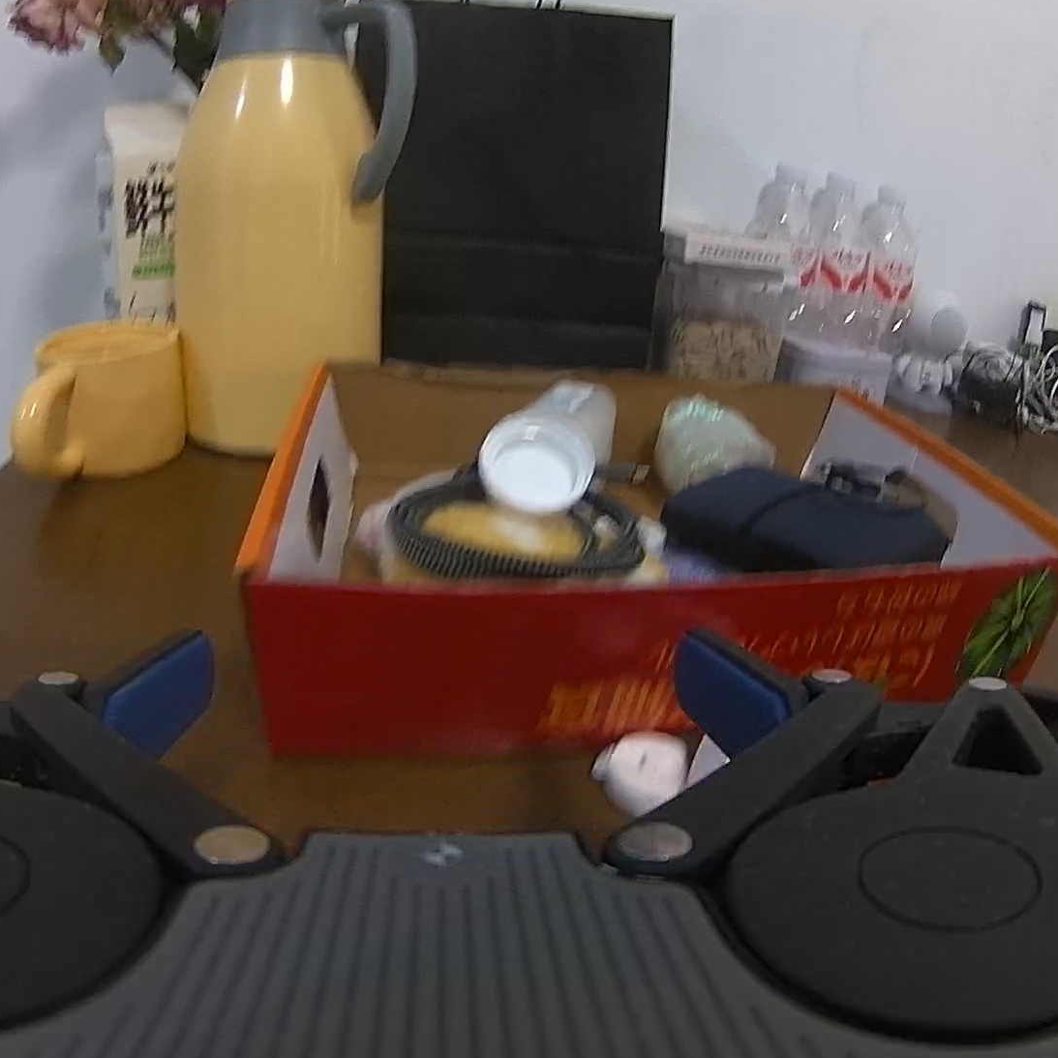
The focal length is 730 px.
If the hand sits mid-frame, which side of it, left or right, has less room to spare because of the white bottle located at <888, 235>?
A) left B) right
B
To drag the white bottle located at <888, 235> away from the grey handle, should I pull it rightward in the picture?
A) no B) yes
B
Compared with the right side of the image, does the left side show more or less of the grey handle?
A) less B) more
B
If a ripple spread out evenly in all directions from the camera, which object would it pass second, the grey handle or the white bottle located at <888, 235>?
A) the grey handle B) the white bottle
B
